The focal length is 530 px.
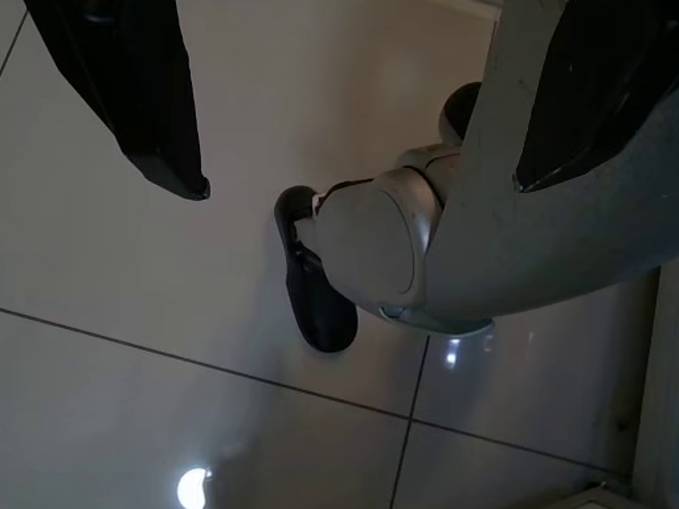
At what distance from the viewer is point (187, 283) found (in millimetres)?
635

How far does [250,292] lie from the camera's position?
645 mm

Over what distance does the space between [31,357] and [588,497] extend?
25.94 inches

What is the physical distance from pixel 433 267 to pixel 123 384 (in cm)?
47.7

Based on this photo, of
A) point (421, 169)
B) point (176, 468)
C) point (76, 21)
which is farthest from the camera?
point (176, 468)

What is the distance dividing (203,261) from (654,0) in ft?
2.006

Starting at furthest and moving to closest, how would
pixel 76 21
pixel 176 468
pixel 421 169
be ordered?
pixel 176 468, pixel 421 169, pixel 76 21

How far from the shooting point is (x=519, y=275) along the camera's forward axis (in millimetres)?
209

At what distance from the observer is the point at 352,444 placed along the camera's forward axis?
2.081 feet

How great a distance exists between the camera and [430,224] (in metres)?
0.259

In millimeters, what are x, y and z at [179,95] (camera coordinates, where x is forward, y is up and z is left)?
(90, 28, 28)

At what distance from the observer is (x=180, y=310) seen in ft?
2.060

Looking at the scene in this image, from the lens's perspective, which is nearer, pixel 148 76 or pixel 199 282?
pixel 148 76

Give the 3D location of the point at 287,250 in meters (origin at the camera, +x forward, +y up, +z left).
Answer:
(0.635, 0.005, 0.063)

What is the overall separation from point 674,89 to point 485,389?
63.9 centimetres

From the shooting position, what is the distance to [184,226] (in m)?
0.647

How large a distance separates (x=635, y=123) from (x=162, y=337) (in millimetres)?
607

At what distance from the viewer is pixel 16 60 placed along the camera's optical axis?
2.108ft

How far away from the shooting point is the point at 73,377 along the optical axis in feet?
1.946

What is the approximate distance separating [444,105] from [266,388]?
1.443ft

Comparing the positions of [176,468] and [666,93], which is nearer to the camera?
[666,93]

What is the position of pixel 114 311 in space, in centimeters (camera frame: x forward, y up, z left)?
(61.4, -6.8, 27.1)

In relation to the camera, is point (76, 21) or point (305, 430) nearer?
point (76, 21)
